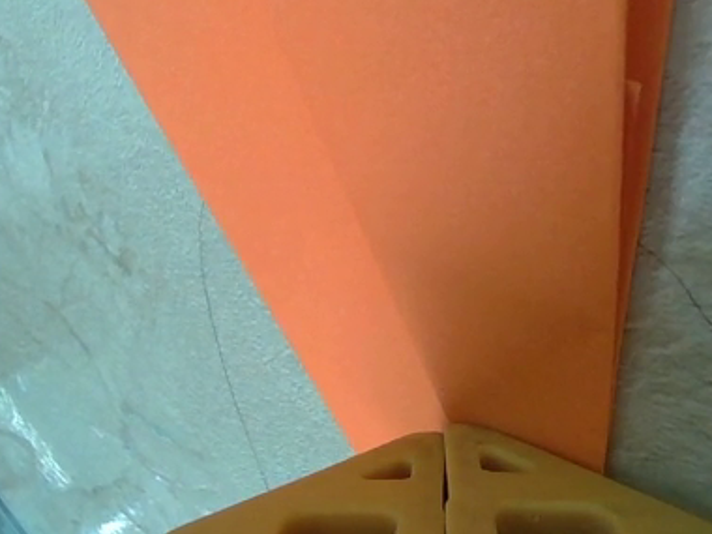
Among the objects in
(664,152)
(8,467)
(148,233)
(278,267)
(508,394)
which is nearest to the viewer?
(664,152)

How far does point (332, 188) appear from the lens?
0.298 ft

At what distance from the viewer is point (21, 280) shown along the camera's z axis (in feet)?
0.63

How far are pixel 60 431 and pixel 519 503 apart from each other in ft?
0.58

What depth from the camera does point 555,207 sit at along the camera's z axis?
6.8cm

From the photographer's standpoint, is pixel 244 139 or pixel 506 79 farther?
pixel 244 139

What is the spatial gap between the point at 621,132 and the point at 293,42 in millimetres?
42

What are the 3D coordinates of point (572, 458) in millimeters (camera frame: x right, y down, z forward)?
(24, 21, 81)

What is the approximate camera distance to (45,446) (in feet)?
0.77

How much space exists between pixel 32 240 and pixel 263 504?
0.12 meters

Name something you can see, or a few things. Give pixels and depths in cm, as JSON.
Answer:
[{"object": "creased layers", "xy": [415, 32], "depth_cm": 7.1}]

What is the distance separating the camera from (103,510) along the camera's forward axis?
8.60 inches

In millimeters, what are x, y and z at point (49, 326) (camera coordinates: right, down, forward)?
(-73, 14, 190)

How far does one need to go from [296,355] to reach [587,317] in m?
0.05

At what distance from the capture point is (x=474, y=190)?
0.243ft

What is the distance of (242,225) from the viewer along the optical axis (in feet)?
0.36

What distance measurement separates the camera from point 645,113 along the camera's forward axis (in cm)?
5.9

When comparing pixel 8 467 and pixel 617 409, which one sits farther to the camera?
pixel 8 467
